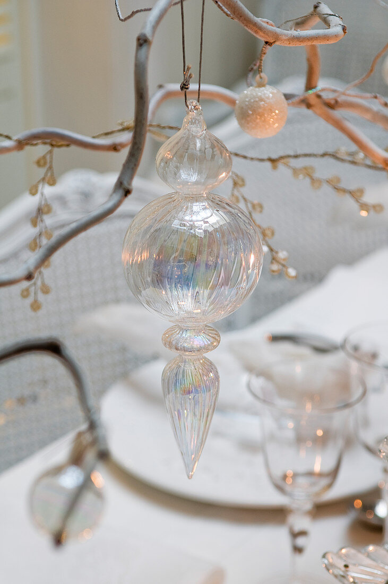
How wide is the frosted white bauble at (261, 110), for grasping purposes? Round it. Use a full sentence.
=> For the frosted white bauble at (261, 110), the width is 3 centimeters.
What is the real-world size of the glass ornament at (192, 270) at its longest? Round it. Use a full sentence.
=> In the real world, the longest dimension of the glass ornament at (192, 270) is about 16 centimeters.
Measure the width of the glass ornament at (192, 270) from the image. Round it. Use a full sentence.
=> A gripper closing on the glass ornament at (192, 270) needs an opening of about 6 centimeters.
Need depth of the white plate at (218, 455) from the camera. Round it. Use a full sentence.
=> Measured from the camera, the white plate at (218, 455) is 110 centimeters away.
